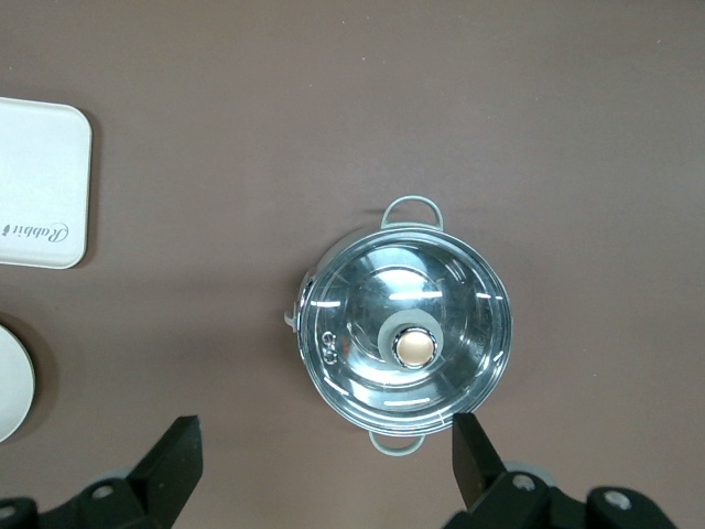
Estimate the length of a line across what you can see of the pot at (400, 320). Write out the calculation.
Physical size ~ 23.8 cm
Edge pixels: (318, 392), (488, 265)
Size in pixels = sqrt((488 - 318)**2 + (392 - 265)**2) = 212 px
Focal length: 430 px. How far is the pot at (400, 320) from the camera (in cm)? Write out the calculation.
Depth = focal length * physical size / size in pixels = 430 * 23.8 / 212 = 48.3 cm
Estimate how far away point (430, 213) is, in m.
0.60
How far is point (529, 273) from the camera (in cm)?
61.4
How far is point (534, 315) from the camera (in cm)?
61.9
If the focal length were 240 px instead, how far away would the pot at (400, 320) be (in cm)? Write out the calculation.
Depth = focal length * physical size / size in pixels = 240 * 23.8 / 212 = 26.9 cm
